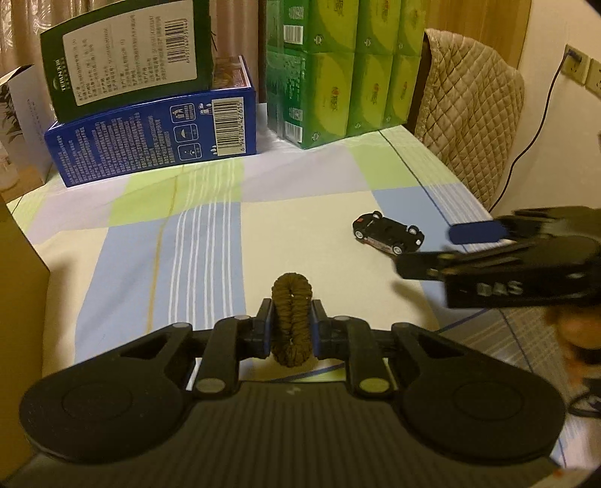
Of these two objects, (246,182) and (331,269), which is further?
(246,182)

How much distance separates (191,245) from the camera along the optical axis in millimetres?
238

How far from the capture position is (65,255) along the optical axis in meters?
0.217

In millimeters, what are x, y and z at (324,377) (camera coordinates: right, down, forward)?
(21, 93, 169)

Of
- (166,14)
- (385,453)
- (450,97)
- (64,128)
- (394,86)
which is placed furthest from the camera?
(450,97)

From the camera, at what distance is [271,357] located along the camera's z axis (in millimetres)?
176

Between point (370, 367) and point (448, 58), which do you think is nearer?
point (370, 367)

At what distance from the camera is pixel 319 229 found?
261 mm

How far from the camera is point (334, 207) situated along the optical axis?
0.283m

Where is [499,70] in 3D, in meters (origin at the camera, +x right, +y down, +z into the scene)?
(0.495, -0.400, 0.443)

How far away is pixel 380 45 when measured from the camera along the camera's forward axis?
0.306 metres

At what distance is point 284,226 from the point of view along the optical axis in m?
0.261

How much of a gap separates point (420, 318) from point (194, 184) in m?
0.262

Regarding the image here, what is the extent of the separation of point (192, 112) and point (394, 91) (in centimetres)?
31.0

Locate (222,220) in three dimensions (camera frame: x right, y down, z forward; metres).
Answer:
(-0.068, -0.016, 0.262)

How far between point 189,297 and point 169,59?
0.239 m

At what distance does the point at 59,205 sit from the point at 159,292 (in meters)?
0.221

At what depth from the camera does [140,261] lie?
222mm

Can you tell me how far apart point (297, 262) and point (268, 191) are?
9.6 centimetres

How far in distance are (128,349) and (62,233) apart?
270 mm

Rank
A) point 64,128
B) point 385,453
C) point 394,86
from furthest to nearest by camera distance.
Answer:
point 394,86 > point 64,128 > point 385,453

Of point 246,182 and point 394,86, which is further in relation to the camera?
point 394,86

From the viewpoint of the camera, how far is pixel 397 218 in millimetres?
278
